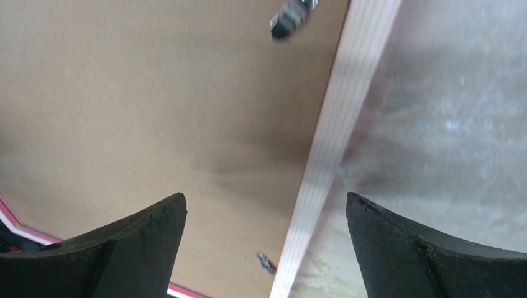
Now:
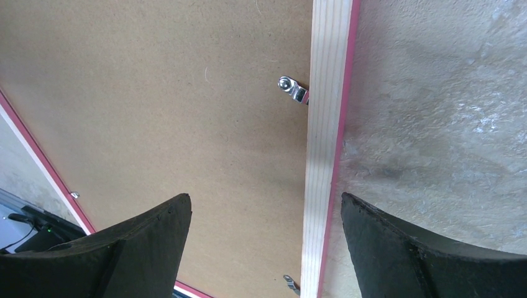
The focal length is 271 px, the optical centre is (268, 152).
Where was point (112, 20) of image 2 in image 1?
out of view
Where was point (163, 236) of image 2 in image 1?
on the gripper
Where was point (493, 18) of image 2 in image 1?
out of view
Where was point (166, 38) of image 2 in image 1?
out of view
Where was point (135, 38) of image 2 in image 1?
out of view
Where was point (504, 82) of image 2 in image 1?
out of view
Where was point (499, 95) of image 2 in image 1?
out of view
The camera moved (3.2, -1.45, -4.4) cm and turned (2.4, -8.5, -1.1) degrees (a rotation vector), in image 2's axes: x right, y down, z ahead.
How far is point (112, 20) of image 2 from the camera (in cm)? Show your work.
In image 1: out of view, so can't triangulate
Depth by eye ≈ 15.8 cm
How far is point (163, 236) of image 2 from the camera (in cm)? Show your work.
In image 1: it moves with the camera, so can't triangulate
Depth by eye ≈ 10.7 cm
